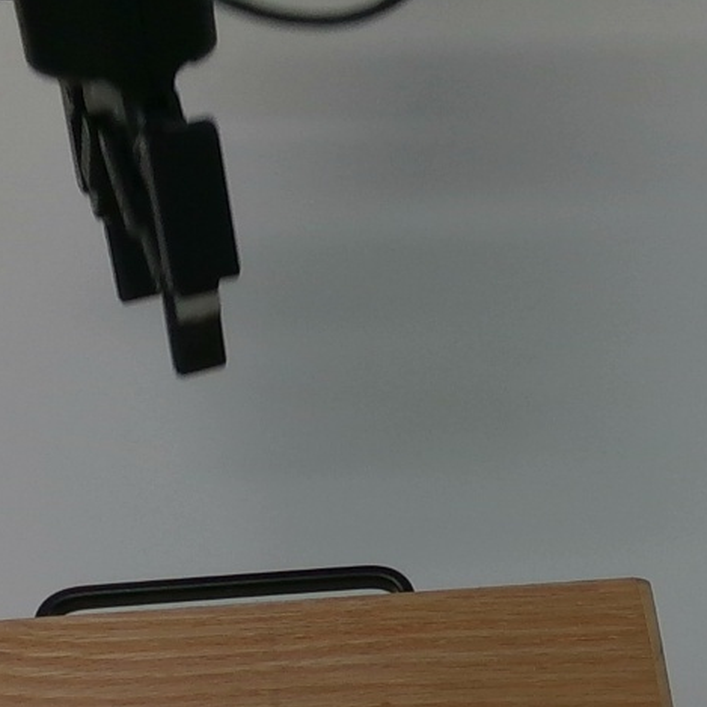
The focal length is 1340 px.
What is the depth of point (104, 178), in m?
0.57
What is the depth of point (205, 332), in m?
0.54
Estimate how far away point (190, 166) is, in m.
0.49
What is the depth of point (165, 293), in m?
0.53
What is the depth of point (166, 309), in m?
0.53
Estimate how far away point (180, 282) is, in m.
0.50
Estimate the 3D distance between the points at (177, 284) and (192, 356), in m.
0.04
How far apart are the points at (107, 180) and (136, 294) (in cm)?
6.1
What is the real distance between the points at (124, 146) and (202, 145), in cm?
4.9
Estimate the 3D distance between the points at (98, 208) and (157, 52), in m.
0.12
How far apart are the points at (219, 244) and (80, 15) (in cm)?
9.4
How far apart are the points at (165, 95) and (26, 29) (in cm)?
5.7
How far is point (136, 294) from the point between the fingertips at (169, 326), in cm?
4.2
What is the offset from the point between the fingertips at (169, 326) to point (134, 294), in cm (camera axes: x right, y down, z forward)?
-2.1, -1.8, 3.2
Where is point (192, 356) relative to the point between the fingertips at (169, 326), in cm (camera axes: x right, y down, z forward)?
1.7, 1.8, -4.9
